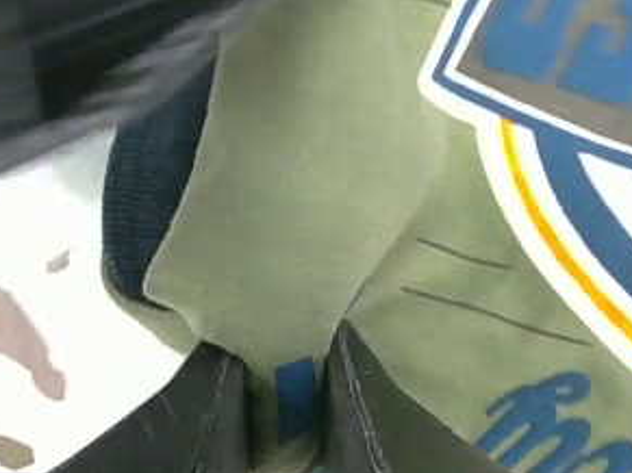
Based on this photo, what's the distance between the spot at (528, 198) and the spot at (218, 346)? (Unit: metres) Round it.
0.08 metres.

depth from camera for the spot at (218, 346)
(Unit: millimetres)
124 millimetres.

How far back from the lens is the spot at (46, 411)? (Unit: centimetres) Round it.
19 centimetres.

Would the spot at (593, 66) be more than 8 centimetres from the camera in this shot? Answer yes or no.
Yes.

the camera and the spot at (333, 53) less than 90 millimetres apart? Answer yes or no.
No.

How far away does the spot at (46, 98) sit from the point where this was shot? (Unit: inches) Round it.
3 inches.

